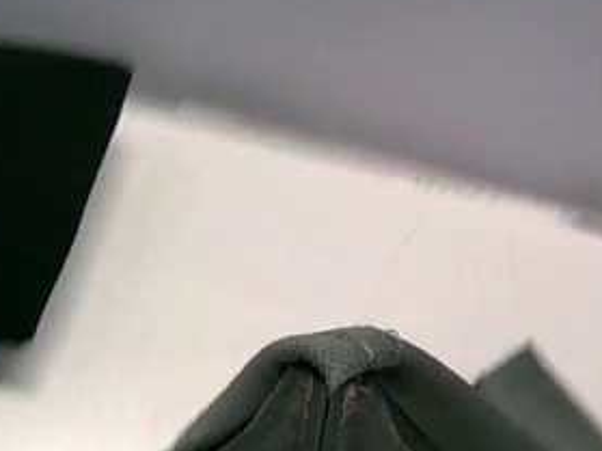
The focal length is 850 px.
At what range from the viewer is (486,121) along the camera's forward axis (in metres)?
0.754

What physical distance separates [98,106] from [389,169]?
279 millimetres

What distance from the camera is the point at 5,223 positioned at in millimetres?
561

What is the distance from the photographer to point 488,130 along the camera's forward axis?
0.763 m

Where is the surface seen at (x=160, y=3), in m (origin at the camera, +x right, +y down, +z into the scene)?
(-0.110, -0.176, 0.699)

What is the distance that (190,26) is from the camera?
0.715m

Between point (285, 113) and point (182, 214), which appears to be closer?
point (182, 214)

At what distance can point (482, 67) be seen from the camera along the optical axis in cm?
70.9

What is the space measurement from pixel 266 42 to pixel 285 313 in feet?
0.743

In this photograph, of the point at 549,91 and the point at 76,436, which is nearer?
the point at 76,436

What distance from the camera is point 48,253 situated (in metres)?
0.560

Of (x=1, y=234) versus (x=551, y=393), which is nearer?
(x=1, y=234)

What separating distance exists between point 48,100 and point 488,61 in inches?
13.62

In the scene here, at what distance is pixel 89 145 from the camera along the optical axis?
607mm

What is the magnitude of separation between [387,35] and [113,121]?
9.07 inches

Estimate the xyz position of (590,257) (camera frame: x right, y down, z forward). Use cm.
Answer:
(27.4, 3.1, 78.3)

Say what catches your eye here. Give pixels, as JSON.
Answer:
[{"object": "pinched hem", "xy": [335, 357]}]

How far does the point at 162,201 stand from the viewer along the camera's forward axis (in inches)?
27.59
